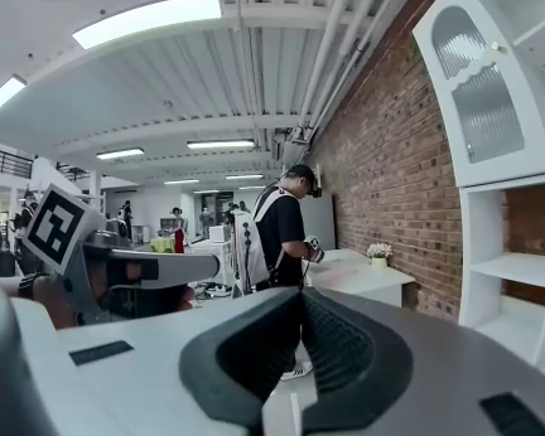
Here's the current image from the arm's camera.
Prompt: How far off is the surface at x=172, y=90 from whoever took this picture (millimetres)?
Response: 2122 mm

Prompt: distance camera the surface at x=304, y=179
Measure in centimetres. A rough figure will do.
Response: 122 cm

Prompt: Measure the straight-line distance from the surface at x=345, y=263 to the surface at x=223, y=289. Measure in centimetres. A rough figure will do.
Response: 207 cm

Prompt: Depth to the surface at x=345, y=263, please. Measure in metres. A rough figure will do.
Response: 1.59 m

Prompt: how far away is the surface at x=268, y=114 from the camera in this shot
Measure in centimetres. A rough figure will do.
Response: 293 cm

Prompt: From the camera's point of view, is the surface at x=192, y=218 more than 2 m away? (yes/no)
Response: yes

